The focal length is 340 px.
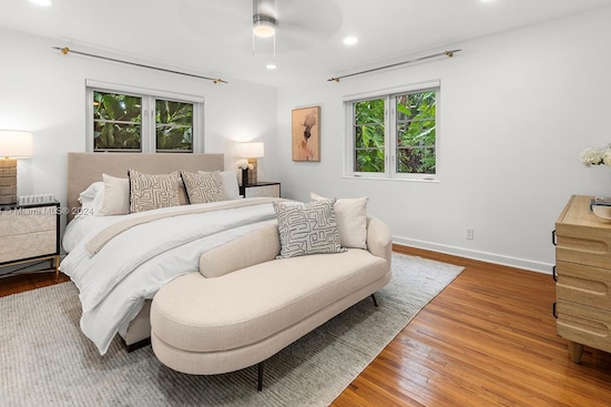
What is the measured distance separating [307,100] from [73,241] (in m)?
3.57

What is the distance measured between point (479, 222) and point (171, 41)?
3.76 m

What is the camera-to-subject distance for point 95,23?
3066 mm

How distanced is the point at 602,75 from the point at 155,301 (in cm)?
381

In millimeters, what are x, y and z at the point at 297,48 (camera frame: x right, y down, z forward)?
(-84, -1687, 3730)

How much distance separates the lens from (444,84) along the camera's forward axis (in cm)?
382

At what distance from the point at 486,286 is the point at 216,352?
2.47 metres

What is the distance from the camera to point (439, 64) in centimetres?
383

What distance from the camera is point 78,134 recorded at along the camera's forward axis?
364cm

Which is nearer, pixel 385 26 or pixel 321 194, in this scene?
pixel 385 26

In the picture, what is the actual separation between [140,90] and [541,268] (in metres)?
4.76

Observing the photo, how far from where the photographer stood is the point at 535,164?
3.26 meters

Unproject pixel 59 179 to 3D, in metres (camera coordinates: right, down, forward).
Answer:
(-2.55, -0.25, 3.52)

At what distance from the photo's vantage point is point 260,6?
8.56ft

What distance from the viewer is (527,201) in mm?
3324

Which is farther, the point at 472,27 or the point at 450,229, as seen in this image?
the point at 450,229

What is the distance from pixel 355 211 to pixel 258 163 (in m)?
3.17

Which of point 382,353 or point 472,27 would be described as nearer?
point 382,353

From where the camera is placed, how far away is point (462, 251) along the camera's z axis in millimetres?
3797

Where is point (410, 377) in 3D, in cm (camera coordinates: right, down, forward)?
(55, 91, 174)

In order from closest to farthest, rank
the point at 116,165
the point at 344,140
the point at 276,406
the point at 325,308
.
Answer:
the point at 276,406 → the point at 325,308 → the point at 116,165 → the point at 344,140

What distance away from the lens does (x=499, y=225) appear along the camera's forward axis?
138 inches

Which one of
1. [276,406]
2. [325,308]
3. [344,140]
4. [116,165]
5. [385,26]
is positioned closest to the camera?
[276,406]
